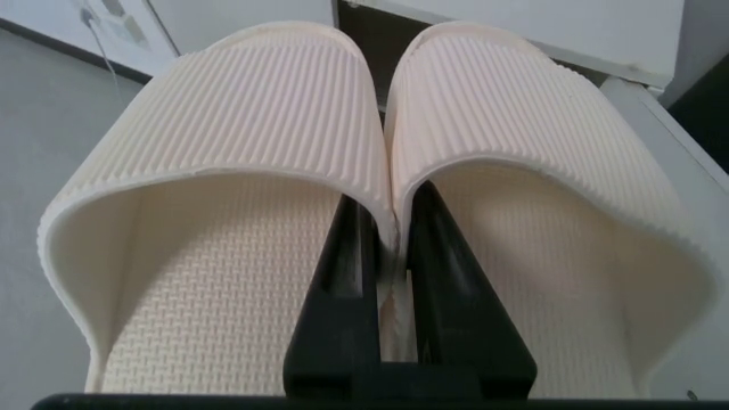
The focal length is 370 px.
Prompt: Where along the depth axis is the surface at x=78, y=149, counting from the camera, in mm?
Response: about 1320 mm

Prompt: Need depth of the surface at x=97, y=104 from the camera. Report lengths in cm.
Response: about 138.0 cm

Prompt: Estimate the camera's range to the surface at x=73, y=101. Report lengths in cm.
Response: about 138.7 cm

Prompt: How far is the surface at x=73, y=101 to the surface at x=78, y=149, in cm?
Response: about 21.2 cm

